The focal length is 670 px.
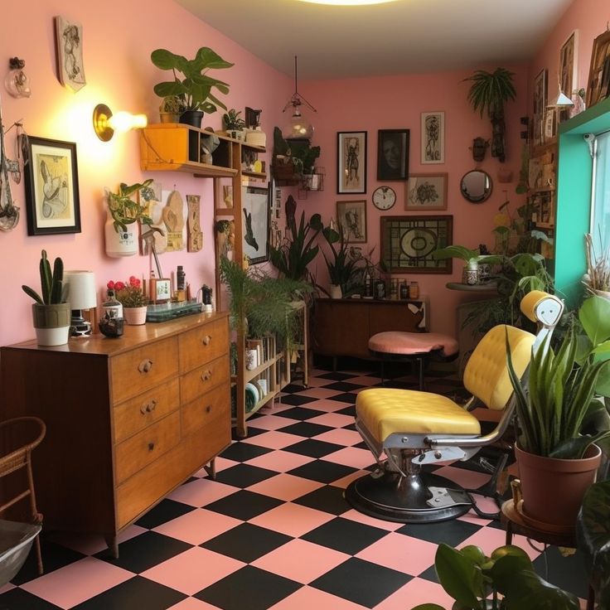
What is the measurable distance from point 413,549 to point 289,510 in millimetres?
704

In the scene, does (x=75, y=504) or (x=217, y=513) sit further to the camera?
(x=217, y=513)

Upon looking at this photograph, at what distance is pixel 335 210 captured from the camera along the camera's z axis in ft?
22.2

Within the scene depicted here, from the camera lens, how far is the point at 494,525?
330 cm

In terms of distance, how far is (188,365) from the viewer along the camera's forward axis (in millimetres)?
3516

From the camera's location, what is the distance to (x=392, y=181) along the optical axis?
660 centimetres

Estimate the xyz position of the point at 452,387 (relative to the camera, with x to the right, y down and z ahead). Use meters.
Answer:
(1.30, 0.73, 5.92)

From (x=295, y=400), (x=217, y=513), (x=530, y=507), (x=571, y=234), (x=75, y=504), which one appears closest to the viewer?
(x=530, y=507)

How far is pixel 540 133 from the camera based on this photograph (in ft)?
17.0

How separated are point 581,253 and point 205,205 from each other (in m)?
2.56

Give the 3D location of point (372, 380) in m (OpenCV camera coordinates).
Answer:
(0.63, 0.69, 6.22)

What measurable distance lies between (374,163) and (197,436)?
12.7 ft

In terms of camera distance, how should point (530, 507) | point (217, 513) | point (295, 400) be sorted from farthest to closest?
1. point (295, 400)
2. point (217, 513)
3. point (530, 507)

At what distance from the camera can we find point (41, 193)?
3100 millimetres

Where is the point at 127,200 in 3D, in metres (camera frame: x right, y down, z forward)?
(-0.95, -0.56, 3.59)

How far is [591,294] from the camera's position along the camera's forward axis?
3939 mm

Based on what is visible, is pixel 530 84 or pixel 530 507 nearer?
pixel 530 507

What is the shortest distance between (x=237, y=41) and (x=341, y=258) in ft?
7.23

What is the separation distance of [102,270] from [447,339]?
3068mm

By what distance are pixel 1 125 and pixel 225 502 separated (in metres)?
2.13

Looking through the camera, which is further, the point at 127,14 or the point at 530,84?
the point at 530,84

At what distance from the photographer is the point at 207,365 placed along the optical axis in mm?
3746

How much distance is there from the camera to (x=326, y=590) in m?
2.71
